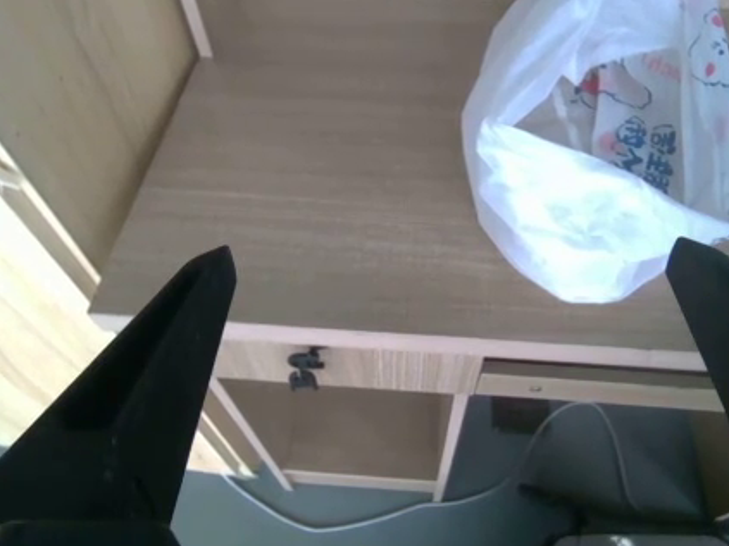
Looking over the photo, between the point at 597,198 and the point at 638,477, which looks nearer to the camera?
the point at 597,198

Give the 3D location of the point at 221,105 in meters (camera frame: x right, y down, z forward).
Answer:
(-0.149, -0.172, 0.607)

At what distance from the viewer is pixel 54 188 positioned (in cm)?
46.6

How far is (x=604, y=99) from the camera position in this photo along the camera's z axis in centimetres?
57.1

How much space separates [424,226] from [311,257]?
0.103 metres

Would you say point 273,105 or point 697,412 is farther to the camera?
point 697,412

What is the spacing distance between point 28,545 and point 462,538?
3.510 ft

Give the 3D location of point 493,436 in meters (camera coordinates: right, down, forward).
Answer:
(0.254, 0.327, 1.119)

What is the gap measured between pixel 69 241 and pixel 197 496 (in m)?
0.746

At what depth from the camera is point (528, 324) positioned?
445 mm

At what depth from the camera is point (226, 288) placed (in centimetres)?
12.9

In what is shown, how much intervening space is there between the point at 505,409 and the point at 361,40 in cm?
79.4

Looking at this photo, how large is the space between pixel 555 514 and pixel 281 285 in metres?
0.819

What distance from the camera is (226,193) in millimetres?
536

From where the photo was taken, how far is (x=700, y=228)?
15.82 inches

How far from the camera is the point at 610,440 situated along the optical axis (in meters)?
1.100

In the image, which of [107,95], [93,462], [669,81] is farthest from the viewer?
[669,81]

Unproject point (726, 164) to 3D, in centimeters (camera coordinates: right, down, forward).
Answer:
(30.3, -9.1, 46.7)

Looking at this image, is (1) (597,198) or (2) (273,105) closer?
(1) (597,198)

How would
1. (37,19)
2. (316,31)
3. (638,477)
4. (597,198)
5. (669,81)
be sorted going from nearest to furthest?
1. (597,198)
2. (37,19)
3. (669,81)
4. (316,31)
5. (638,477)

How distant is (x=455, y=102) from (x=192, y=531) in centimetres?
89.4

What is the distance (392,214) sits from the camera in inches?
20.31

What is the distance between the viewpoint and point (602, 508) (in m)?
1.027
